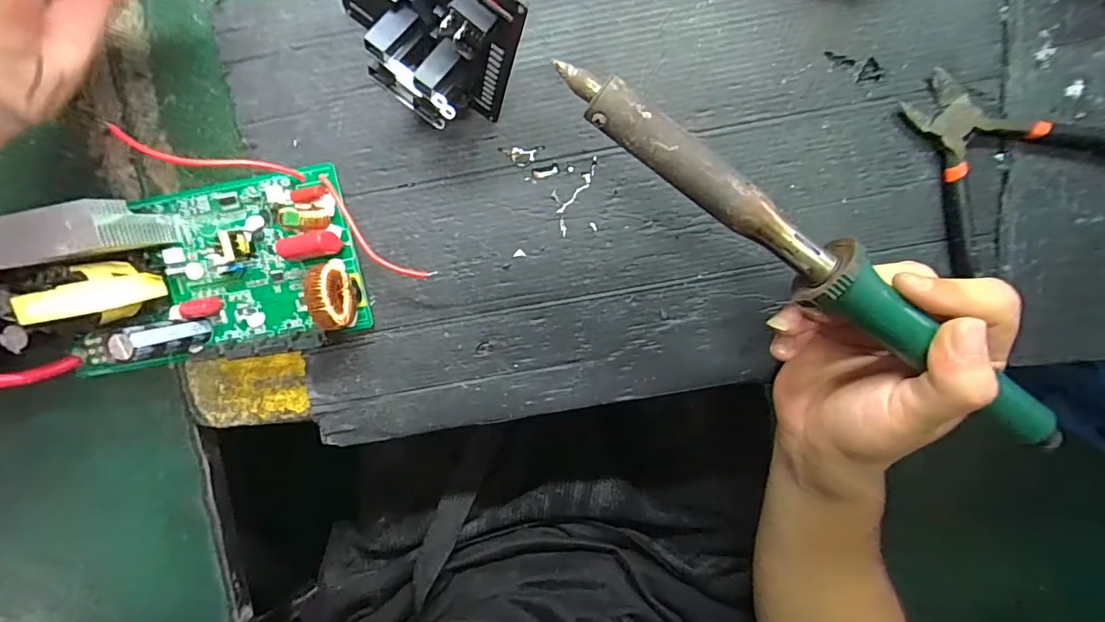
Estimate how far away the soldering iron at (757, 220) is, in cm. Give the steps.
Edges: (560, 74), (1055, 417)
True span parallel to the image plane ≈ 25.6 cm
Apparent span = √((1055 - 560)² + (417 - 74)²) = 602 px
Focal length ≈ 510 px
Depth = focal length × true span / apparent span = 510 × 25.6 / 602 = 21.7 cm
